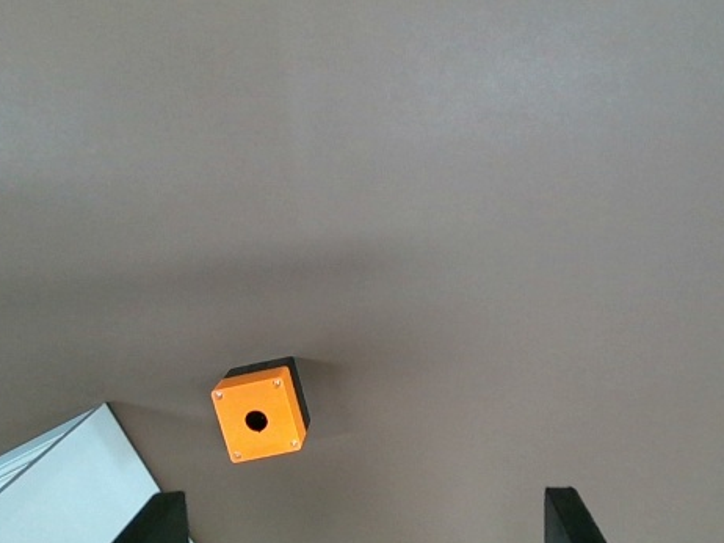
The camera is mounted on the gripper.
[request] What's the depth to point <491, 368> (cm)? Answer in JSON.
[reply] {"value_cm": 63.5}
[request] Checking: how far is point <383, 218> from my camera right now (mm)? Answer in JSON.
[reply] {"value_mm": 614}
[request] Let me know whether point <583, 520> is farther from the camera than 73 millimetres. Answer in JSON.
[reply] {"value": true}
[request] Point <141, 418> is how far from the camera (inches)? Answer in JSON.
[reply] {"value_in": 26.6}
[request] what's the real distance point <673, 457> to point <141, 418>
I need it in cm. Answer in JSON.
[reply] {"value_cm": 58.4}
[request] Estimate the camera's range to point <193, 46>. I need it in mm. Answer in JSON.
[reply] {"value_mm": 596}
